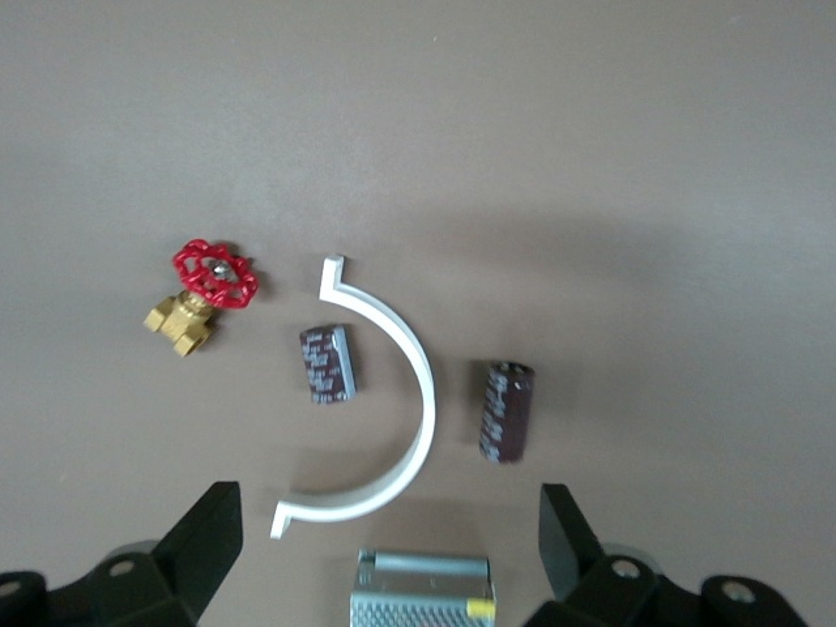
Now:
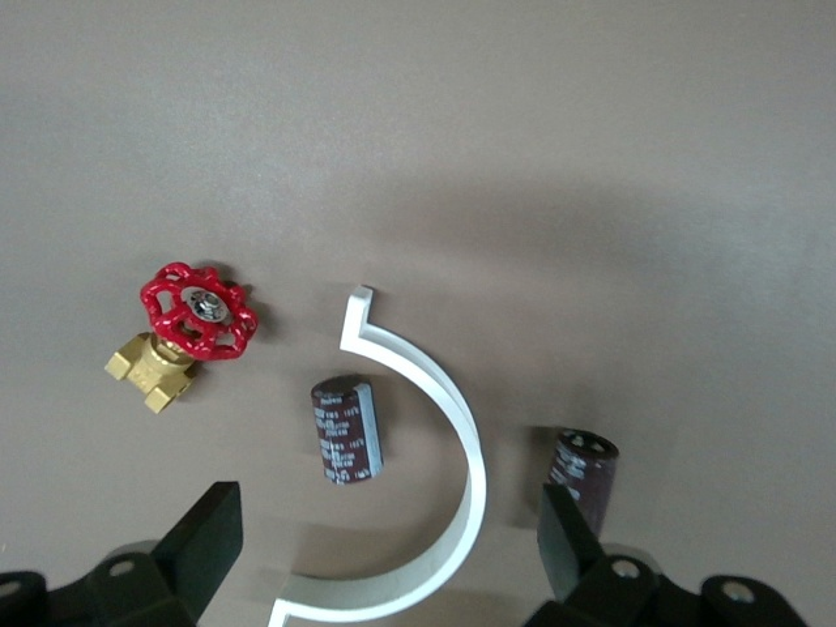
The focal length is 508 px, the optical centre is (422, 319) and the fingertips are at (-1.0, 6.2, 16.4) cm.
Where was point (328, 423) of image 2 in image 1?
[312, 356]
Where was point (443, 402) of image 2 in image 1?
[403, 344]
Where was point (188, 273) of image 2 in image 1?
[206, 247]
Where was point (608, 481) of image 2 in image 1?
[528, 396]
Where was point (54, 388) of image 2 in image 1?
[104, 341]
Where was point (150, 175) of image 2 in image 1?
[175, 177]
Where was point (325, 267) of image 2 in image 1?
[308, 241]
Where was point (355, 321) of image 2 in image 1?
[330, 277]
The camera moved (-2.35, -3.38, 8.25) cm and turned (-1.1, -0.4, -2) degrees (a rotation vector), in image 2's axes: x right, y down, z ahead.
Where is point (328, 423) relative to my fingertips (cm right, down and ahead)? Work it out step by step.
Same point in image 1: (312, 356)
Lens distortion: small
Without the rotation = (312, 356) rotated by (1.1, 0.4, 2) degrees = (315, 342)
Disparity in y = 342 - 423 = -81 px
Pixels from centre = 342 - 319 = 23 px
Depth = (focal length · move down - pixels from centre · move ahead) / disparity = (508 · (-3.38) - 23 · 8.25) / (-81) = (-1717.04 - 189.75) / (-81) = -1906.79 / (-81) = 23.5 cm
Right of the camera = (x - centre x) · depth / focal length = (328 - 422) · 23.5 / 508 = -4.3 cm
Down from the camera = (y - centre y) · depth / focal length = (423 - 319) · 23.5 / 508 = 4.8 cm
From the fingertips = (right, down, depth) - fingertips = (-4.3, 4.8, 23.5) - (-1.0, 6.2, 16.4) = (-3.3, -1.4, 7.1) cm
Would closing now pinch that exact spot? no
